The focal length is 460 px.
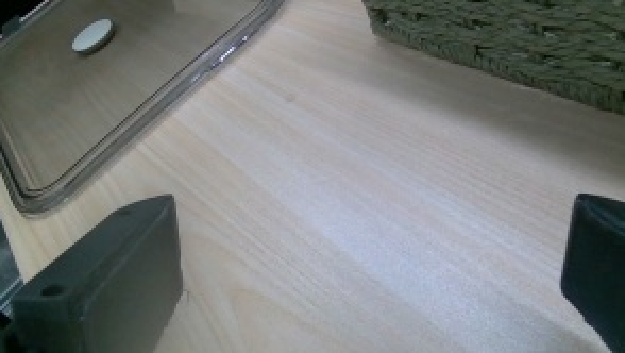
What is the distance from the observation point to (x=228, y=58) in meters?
0.271

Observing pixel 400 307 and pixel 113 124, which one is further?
pixel 113 124

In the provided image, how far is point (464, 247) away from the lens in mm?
143

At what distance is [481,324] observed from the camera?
0.417 feet

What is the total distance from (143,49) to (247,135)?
14.8 centimetres

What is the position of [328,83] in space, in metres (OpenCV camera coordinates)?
(0.008, -0.044, 0.219)

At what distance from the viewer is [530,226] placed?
0.138 metres

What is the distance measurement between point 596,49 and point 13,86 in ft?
1.326

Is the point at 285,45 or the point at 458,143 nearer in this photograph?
the point at 458,143

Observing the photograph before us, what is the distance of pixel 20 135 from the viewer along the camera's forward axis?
1.045 ft

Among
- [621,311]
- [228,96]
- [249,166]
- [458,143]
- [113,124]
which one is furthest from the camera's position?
[113,124]

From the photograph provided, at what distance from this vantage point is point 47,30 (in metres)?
0.428

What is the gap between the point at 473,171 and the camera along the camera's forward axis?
0.158 meters

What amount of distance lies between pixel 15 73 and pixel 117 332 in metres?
0.401

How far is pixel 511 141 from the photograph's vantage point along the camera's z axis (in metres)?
0.159

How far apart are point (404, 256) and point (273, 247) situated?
2.02 inches

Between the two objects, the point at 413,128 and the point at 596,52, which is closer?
the point at 596,52

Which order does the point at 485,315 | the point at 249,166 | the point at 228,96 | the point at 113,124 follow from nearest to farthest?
the point at 485,315, the point at 249,166, the point at 228,96, the point at 113,124

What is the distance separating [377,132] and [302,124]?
38mm

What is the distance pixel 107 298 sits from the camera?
6.9cm

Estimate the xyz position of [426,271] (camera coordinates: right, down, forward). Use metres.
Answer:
(0.036, 0.030, 0.143)

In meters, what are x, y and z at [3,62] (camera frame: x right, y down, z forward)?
(-0.276, -0.101, 0.422)
